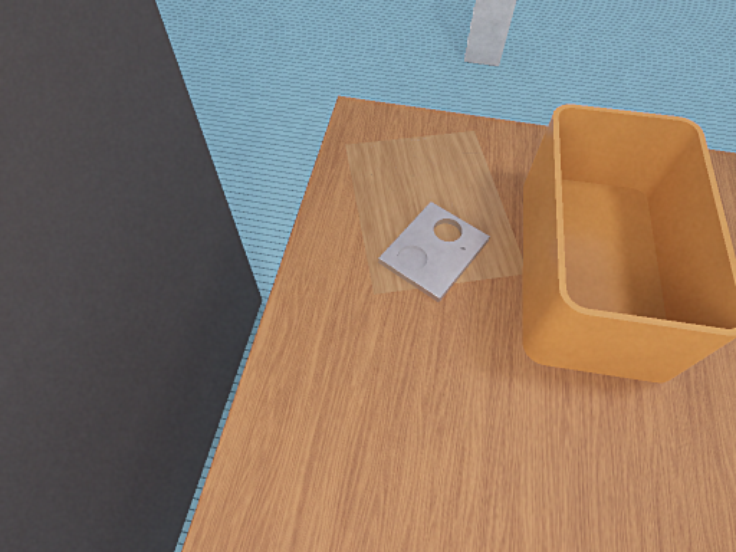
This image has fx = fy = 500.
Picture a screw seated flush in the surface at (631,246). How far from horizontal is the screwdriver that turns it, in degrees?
90°
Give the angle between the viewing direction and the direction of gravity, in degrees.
31°
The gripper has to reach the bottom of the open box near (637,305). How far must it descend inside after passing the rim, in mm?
134 mm
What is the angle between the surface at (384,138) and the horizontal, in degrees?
1°
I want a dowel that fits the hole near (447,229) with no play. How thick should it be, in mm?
42 mm
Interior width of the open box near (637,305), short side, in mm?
178 mm
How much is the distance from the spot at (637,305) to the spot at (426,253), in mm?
288 mm
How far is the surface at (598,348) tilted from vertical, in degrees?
0°
